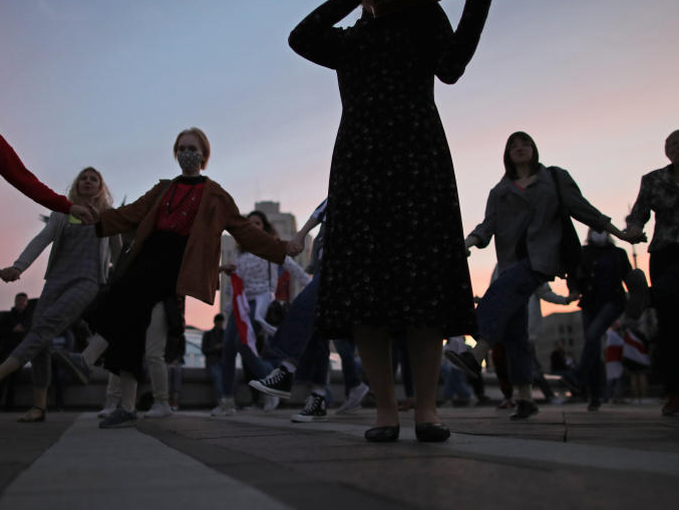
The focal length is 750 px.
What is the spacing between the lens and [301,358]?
6.24 meters

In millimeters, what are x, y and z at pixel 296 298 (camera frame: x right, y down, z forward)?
(-355, 355, 6096)

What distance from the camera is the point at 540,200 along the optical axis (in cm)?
589

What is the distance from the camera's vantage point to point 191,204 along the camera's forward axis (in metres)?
5.35

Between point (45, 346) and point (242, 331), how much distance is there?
3.12 metres

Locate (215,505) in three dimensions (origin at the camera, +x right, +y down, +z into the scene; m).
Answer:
(-0.22, 0.44, 1.31)

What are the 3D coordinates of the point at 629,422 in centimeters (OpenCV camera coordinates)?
(177, 102, 474)

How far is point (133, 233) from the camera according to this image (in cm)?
575

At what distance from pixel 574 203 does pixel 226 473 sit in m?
4.68

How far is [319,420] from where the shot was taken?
5758 mm

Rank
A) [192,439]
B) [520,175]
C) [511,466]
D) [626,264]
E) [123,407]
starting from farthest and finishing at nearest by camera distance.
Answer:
[626,264]
[520,175]
[123,407]
[192,439]
[511,466]

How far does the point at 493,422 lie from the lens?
5006 millimetres

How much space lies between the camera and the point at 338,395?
14497mm

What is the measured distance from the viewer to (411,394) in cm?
872

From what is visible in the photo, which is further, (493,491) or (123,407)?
(123,407)

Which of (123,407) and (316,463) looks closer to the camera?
(316,463)

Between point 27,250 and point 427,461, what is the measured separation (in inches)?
188

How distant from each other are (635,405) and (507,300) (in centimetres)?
676

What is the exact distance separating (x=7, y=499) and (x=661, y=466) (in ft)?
5.13

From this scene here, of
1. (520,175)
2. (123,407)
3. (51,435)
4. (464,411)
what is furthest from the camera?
(464,411)

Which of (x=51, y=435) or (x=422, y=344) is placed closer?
(x=422, y=344)

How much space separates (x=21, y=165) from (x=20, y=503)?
11.9 feet

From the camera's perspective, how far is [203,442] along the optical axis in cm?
291
